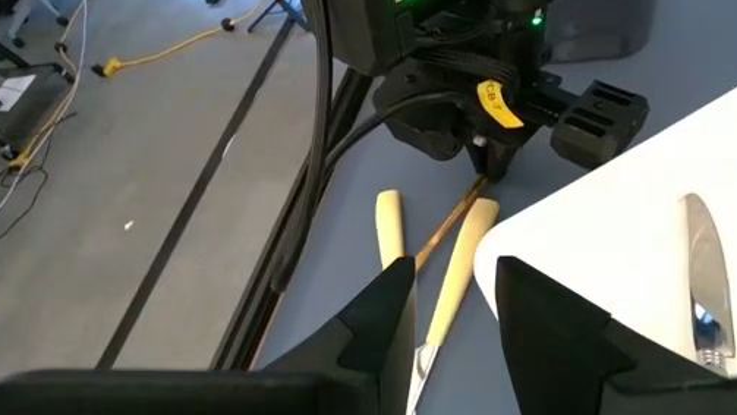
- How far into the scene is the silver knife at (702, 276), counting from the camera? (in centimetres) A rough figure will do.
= 25
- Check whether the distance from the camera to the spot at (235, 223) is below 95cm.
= Nope
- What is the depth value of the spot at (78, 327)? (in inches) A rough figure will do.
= 72
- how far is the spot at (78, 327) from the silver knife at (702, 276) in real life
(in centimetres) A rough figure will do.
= 204
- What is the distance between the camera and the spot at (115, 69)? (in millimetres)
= 2817
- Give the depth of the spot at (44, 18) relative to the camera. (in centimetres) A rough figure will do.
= 369
